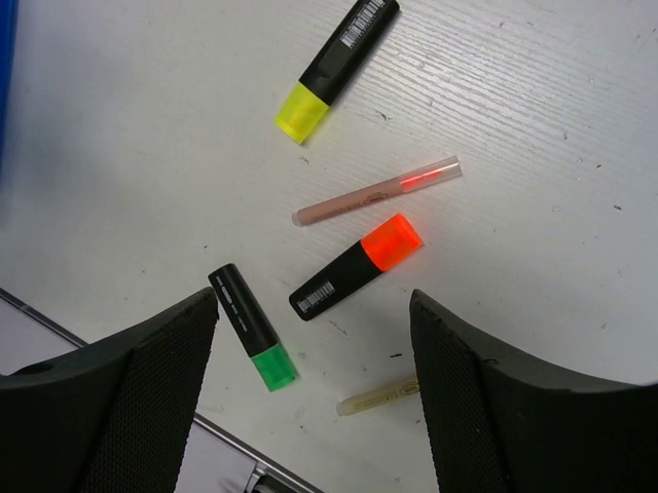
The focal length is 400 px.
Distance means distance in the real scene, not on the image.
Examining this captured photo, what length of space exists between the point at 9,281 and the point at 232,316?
26.5 centimetres

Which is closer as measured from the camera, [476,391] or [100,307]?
[476,391]

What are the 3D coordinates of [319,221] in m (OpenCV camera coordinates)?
(-0.007, -0.023, 0.292)

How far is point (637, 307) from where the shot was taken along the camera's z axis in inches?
9.53

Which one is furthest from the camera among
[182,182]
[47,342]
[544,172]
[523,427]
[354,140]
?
[47,342]

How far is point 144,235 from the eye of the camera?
1.120 feet

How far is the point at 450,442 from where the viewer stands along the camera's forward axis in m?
0.100

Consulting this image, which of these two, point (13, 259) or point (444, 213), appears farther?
point (13, 259)

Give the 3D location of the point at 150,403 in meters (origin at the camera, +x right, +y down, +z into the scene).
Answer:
(-0.043, 0.036, 0.095)

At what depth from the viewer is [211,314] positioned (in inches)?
5.65

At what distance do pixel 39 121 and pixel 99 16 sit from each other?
10.9 cm

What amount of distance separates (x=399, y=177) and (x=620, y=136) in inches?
5.01

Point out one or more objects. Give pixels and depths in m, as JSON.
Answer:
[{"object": "yellow highlighter", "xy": [336, 68], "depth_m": 0.254}]

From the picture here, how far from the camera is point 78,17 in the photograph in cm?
31.8

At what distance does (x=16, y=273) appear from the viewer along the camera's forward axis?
398 mm

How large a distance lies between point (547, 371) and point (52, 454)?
0.088 m

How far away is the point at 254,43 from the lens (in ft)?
0.919

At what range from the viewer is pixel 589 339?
9.99 inches
